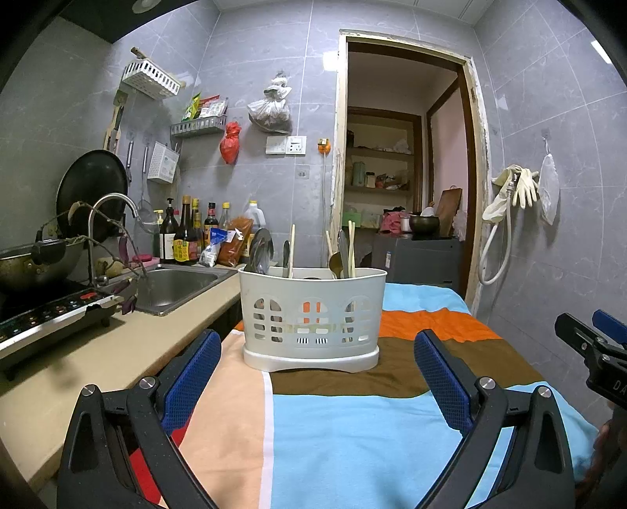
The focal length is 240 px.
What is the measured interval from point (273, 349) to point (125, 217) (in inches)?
29.65

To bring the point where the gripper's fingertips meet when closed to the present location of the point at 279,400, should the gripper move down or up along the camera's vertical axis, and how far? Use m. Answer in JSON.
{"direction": "down", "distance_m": 0.110}

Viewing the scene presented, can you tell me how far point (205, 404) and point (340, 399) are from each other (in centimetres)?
14.4

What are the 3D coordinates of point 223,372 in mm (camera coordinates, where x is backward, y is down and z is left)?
(-266, 137, 115)

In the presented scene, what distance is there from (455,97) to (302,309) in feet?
6.33

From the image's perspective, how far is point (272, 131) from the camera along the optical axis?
2.947 ft

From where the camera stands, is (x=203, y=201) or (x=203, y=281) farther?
(x=203, y=201)

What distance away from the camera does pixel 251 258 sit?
0.30m

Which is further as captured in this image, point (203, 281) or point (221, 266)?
point (221, 266)

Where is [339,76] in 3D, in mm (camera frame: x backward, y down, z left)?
(-857, -867, -111)

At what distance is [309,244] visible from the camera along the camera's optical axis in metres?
1.00

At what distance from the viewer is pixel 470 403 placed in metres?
0.06

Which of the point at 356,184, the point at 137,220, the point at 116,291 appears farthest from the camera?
the point at 356,184

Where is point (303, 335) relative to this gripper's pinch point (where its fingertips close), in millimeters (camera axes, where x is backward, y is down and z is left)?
(-147, 49, 13)

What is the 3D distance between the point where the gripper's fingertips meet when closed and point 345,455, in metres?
0.12

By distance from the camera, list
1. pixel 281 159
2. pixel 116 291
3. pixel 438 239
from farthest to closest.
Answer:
pixel 438 239
pixel 281 159
pixel 116 291

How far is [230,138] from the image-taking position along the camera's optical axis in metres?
0.88

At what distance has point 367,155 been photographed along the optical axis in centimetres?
217.5

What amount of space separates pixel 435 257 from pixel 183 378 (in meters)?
1.49

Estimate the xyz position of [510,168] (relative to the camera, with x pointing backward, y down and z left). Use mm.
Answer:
(-716, -415, -843)

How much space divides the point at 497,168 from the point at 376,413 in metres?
1.23

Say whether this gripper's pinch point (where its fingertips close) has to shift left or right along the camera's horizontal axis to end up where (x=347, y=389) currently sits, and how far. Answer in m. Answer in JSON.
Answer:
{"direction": "right", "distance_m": 0.038}

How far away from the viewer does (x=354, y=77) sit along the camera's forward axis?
178.0cm

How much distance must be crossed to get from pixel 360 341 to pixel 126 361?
32.0cm

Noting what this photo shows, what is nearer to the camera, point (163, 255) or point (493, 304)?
point (163, 255)

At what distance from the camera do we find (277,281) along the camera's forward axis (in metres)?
0.27

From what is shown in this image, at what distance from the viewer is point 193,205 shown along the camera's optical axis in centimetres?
94.2
